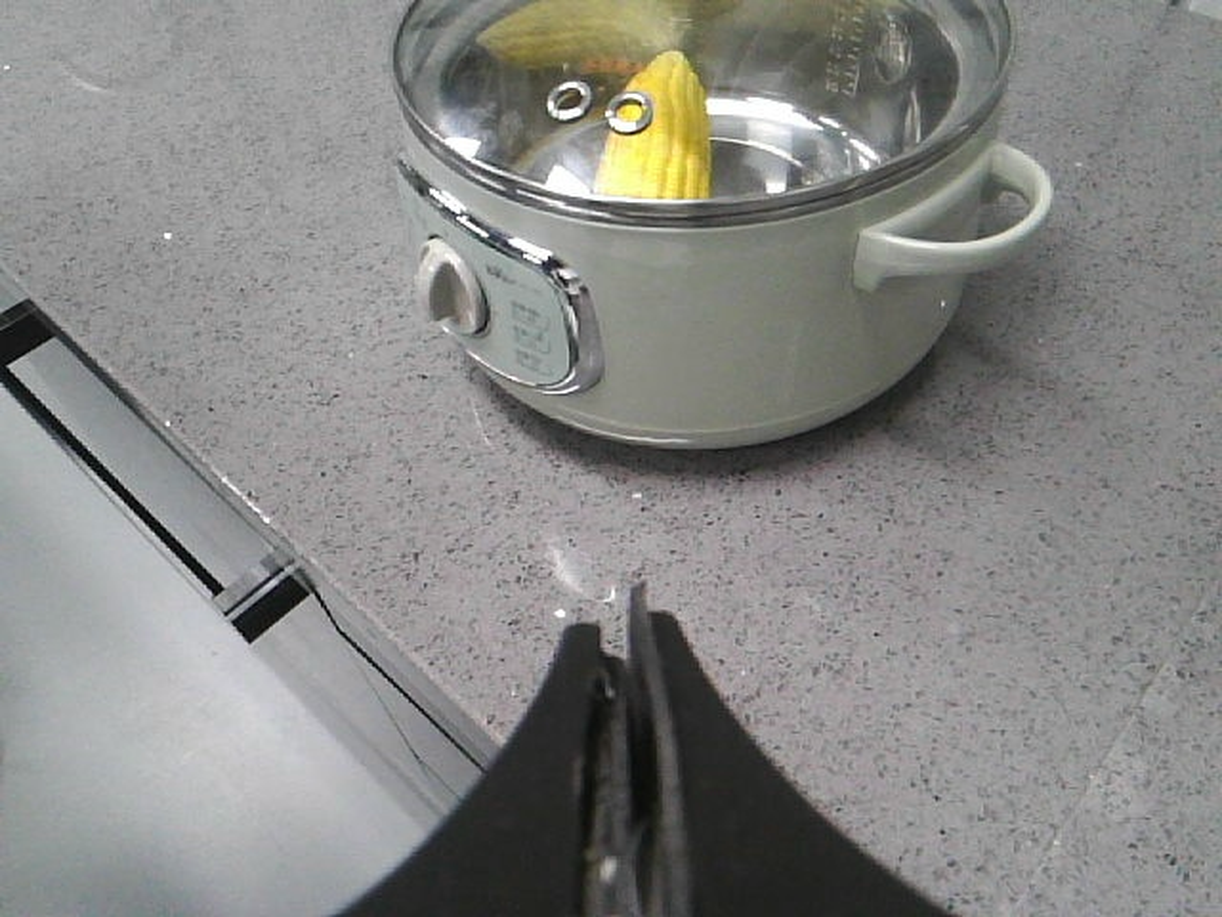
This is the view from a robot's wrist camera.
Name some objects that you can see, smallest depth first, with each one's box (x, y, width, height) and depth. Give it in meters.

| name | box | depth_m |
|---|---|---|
| white electric cooking pot | [393, 0, 659, 447] | 0.304 |
| yellow corn cob | [596, 50, 116, 149] | 0.401 |

